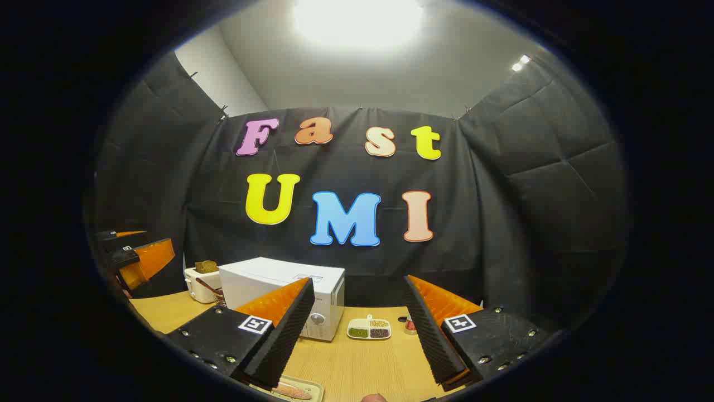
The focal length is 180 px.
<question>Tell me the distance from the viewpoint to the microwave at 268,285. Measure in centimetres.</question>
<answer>42.1cm.</answer>
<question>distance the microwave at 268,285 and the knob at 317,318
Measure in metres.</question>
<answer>0.176m.</answer>
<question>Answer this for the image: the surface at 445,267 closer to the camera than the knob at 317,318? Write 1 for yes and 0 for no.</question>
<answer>0</answer>
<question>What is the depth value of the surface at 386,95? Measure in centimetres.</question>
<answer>205.5cm.</answer>
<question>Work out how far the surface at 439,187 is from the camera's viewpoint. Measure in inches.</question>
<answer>35.8in.</answer>
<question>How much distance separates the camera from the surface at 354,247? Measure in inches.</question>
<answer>33.8in.</answer>
